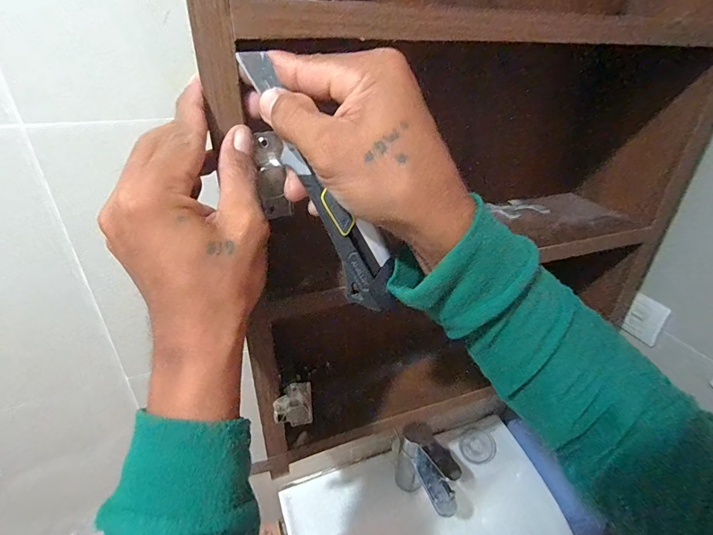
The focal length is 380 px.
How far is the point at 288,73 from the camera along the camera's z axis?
22.1 centimetres

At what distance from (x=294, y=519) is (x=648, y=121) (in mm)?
752

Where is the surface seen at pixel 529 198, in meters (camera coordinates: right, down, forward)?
(0.255, -0.102, 0.566)

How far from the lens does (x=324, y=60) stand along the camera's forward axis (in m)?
0.210

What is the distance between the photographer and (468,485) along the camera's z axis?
70.8 centimetres

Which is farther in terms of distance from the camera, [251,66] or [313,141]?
[251,66]

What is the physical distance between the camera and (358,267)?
257 mm

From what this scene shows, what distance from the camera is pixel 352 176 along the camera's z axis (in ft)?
0.662

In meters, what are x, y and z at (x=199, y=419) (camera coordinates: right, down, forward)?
(-0.081, 0.078, 0.198)

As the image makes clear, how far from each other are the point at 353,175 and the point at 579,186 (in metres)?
0.443

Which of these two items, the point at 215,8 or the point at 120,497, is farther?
the point at 215,8

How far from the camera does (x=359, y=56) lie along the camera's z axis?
0.209 m

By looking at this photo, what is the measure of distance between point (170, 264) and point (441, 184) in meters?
0.152

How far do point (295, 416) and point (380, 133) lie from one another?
301 mm

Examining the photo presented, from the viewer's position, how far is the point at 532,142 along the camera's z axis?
1.718 ft

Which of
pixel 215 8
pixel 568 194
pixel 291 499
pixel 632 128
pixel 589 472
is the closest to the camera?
pixel 215 8

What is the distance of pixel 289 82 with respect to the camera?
0.735 feet

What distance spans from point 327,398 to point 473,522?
455mm

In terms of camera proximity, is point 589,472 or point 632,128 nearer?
point 589,472

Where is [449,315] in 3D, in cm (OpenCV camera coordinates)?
(6.1, 3.2, 25.0)

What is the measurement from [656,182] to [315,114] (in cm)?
44.8

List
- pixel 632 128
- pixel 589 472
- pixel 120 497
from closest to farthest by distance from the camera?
pixel 120 497
pixel 589 472
pixel 632 128

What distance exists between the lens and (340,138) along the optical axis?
19.7cm
